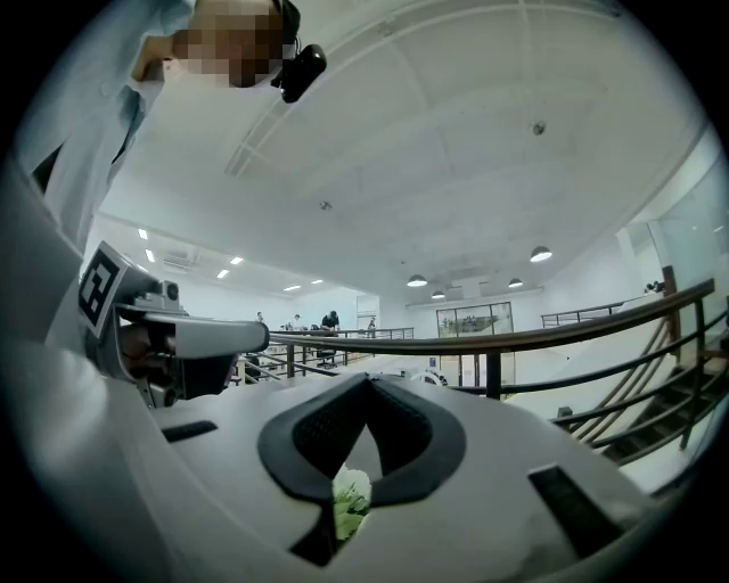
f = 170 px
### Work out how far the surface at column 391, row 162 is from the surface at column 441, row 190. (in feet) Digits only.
4.0

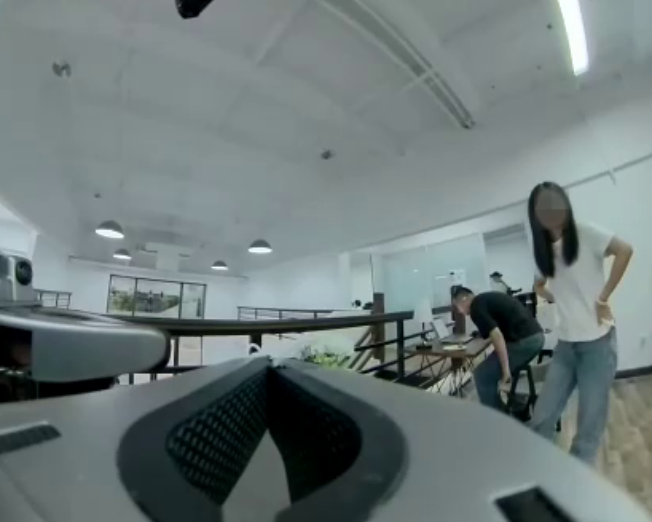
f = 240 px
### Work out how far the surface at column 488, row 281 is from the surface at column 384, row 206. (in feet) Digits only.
8.1

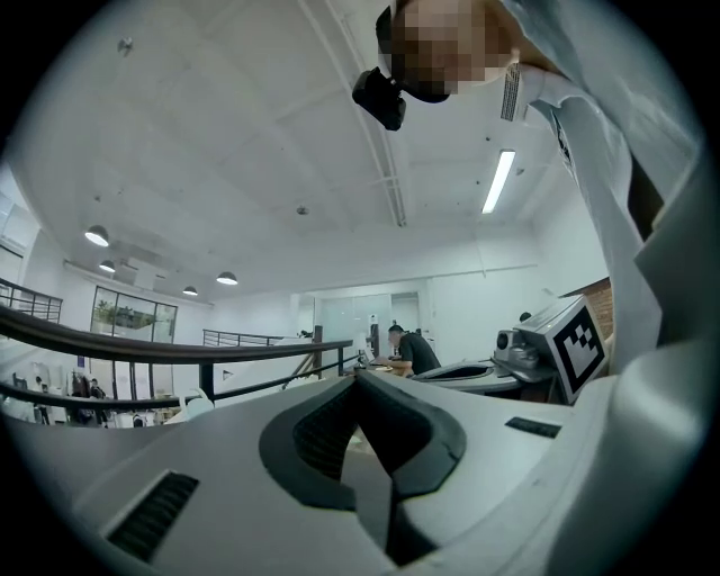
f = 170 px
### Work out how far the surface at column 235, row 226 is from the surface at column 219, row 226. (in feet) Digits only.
1.4

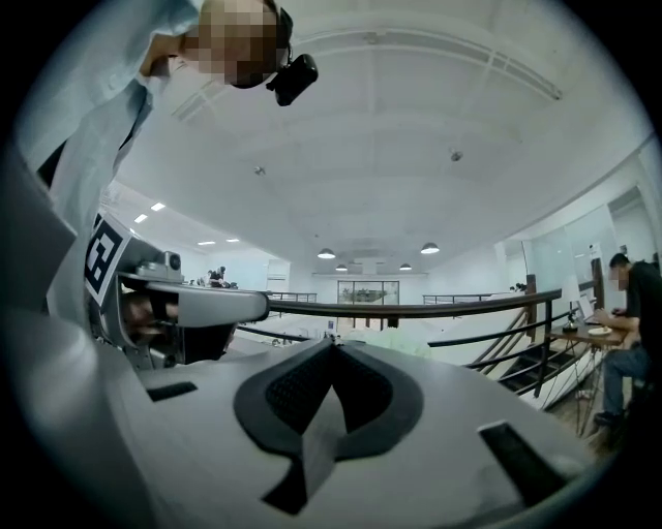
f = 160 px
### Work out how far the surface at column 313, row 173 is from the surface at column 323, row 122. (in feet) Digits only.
4.0

